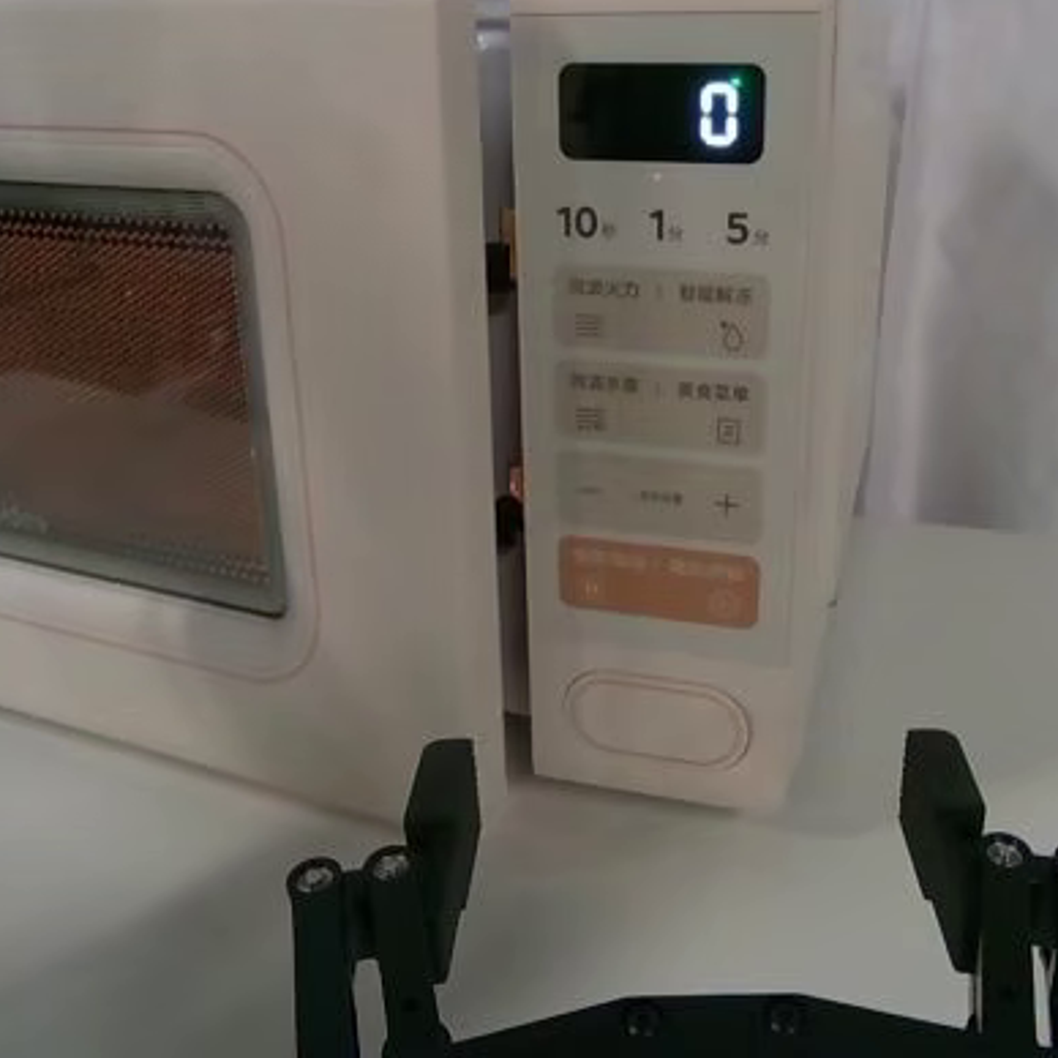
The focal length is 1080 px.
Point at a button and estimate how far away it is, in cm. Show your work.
Position in the image: (631, 715)
Endpoints: (565, 703), (748, 733)
Apparent size = sqrt((748 - 565)^2 + (733 - 703)^2) = 185 px
Physical size ≈ 5.7 cm
Distance = focal length * physical size / apparent size = 1080 * 5.7 / 185 = 33.3 cm
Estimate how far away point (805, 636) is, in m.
0.33
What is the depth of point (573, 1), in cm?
27.0
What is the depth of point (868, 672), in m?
0.43
